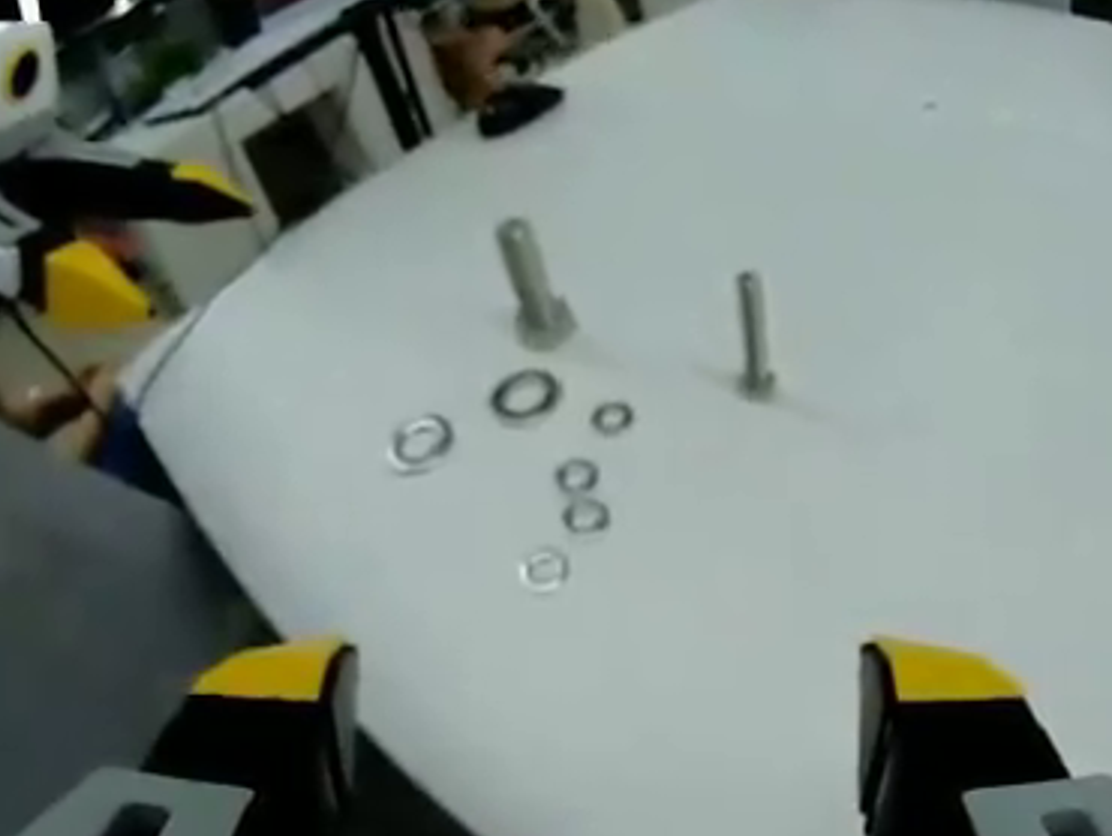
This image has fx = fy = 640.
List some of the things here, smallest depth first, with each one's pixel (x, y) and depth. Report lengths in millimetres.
metal washer: [545, 569], 238 mm
metal washer: [584, 515], 253 mm
metal washer: [578, 476], 269 mm
silver metal bolt: [758, 380], 270 mm
metal washer: [416, 446], 307 mm
metal washer: [545, 386], 315 mm
silver metal bolt: [545, 320], 334 mm

